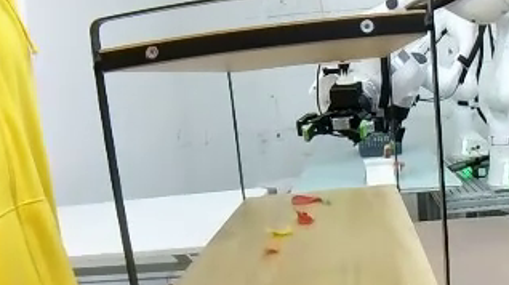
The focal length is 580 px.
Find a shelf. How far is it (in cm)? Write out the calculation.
Location: (328, 269)
Endpoints: (186, 271), (423, 251)
Size in the image = sqrt((423 - 186)^2 + (271 - 251)^2) = 238 px
Physical size: about 19.6 cm
Depth = focal length * physical size / size in the image = 580 * 19.6 / 238 = 47.8 cm
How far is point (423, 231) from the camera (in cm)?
110.6
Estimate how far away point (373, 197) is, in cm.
67.5
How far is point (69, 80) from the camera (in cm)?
212.7
